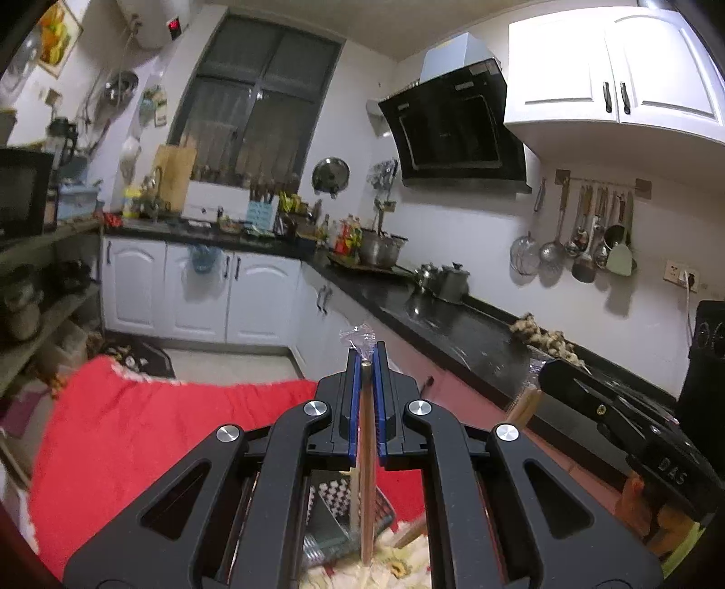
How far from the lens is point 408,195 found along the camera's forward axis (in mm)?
1769

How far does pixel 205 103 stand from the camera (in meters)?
1.61

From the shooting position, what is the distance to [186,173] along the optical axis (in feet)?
5.24

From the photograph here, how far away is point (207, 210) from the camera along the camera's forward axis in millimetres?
1769

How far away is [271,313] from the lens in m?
1.67

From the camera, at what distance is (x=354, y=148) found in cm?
212.3

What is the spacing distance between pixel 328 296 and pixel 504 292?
2.619 ft

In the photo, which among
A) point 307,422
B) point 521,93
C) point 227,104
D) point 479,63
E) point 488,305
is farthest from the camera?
point 227,104

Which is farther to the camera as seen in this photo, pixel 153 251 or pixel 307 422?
pixel 153 251

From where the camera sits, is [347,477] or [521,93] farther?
[521,93]

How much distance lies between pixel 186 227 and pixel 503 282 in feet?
5.88

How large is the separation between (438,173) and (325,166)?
3.326 feet

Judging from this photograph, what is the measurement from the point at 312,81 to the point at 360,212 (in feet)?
4.15

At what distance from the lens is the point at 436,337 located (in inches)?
27.95

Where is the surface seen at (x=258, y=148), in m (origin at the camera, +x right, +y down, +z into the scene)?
(-0.819, -1.105, 1.910)

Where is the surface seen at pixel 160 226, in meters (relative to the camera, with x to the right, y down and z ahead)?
(-1.219, -0.376, 1.342)

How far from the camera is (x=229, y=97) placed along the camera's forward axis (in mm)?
1674

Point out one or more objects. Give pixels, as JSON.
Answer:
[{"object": "wooden chopstick", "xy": [367, 475]}, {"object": "black counter", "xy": [453, 326]}, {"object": "perforated metal utensil holder", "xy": [330, 512]}, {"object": "red cloth", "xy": [135, 430]}]
